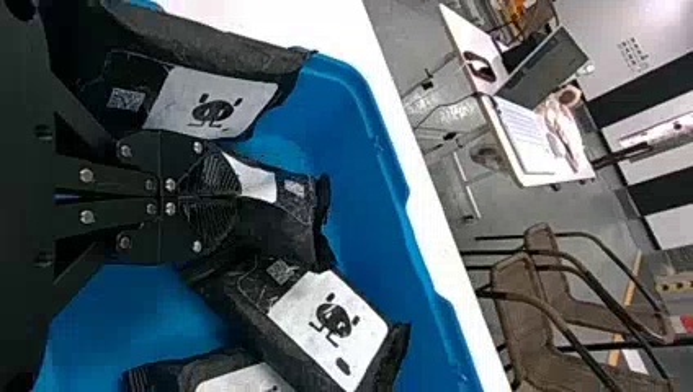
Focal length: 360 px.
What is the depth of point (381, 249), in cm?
28.4
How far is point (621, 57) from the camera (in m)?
7.712
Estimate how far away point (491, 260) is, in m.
2.246
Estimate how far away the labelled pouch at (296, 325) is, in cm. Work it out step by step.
Physical size ~ 7.2 cm
Opposite edges: (268, 363), (336, 273)
Size in the image = sqrt((336 - 268)**2 + (363 - 273)**2) = 113 px
Distance from the camera = focal length * physical size / size in the image = 360 * 7.2 / 113 = 22.9 cm
